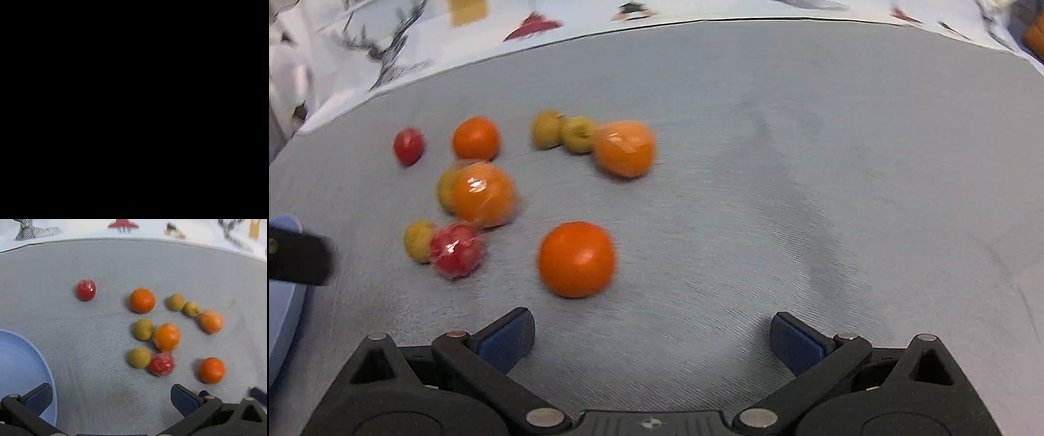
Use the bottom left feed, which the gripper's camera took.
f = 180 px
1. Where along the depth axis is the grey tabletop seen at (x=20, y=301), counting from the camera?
about 253 mm
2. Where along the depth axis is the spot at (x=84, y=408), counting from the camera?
about 189 mm
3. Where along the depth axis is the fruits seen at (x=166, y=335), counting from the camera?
about 235 mm
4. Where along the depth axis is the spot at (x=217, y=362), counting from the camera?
about 230 mm
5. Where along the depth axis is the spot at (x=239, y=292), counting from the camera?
about 360 mm
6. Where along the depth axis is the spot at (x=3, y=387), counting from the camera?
about 172 mm
